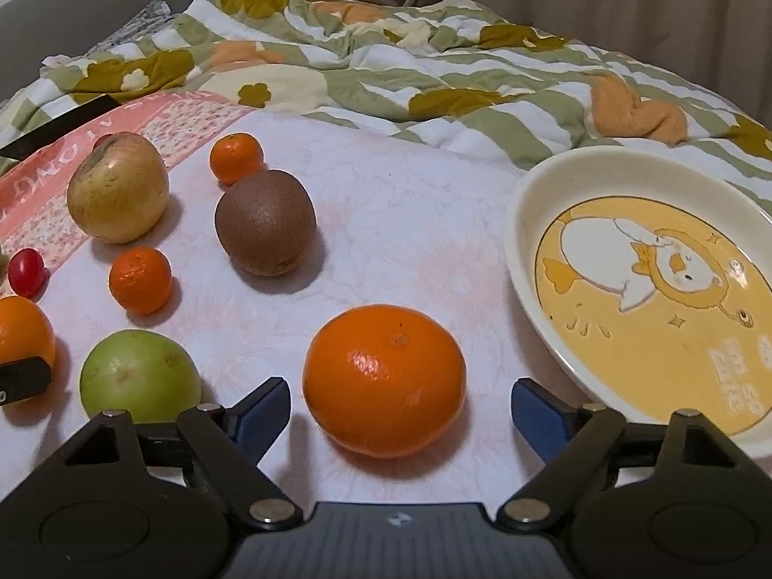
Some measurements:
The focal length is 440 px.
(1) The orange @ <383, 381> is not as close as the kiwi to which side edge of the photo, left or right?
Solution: left
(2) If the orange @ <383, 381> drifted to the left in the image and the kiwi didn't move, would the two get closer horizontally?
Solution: yes
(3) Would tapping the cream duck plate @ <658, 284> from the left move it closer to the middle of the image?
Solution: no
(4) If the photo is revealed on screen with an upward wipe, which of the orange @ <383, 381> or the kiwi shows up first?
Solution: the orange
